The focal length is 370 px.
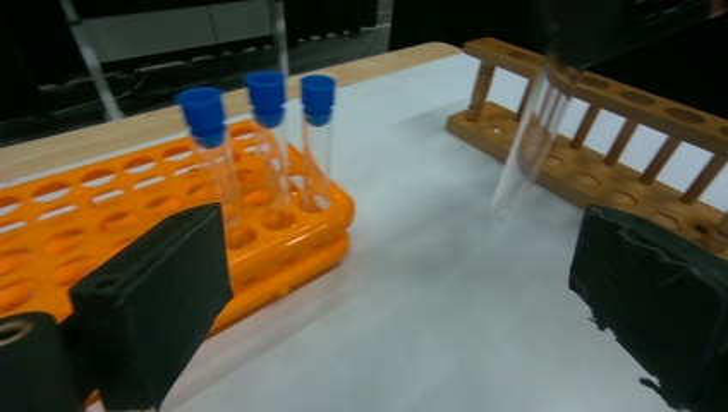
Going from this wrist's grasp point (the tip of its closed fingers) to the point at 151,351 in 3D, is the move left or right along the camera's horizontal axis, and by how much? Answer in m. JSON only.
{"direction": "left", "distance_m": 0.045}

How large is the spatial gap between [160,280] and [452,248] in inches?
8.41

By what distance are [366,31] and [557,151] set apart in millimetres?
2498

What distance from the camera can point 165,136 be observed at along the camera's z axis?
1.231 feet

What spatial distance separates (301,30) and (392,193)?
2231 mm

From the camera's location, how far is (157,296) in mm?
62

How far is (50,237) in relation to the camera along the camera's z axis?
0.179m

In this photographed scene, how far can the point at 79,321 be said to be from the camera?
5.5 centimetres

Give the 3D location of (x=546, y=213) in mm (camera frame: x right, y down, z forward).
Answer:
(140, 5, 286)

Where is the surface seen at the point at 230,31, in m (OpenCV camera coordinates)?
(-0.578, -0.760, 1.610)

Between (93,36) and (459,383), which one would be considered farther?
(93,36)

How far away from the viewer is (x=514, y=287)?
0.759 feet

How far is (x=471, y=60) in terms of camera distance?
1.728 ft

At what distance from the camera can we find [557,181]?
0.981 ft

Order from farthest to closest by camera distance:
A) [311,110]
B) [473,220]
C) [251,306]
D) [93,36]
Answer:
[93,36] → [473,220] → [251,306] → [311,110]

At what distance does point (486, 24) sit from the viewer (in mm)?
1113

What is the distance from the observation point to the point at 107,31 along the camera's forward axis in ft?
4.375

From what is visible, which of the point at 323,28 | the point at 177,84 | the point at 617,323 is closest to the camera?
the point at 617,323

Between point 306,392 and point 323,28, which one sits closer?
point 306,392

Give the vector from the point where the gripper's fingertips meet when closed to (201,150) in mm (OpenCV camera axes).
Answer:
(-75, -30, 37)

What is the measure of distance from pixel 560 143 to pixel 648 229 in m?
0.298

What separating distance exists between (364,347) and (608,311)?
14.0 centimetres

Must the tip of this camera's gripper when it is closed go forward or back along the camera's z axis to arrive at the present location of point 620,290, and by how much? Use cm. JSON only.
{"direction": "back", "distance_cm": 4.0}

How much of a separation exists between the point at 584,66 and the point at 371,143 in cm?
24.0

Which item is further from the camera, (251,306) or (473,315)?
(473,315)

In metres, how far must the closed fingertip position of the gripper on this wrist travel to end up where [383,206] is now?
0.168

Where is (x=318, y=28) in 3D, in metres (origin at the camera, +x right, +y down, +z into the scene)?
(-0.281, -1.098, 2.285)
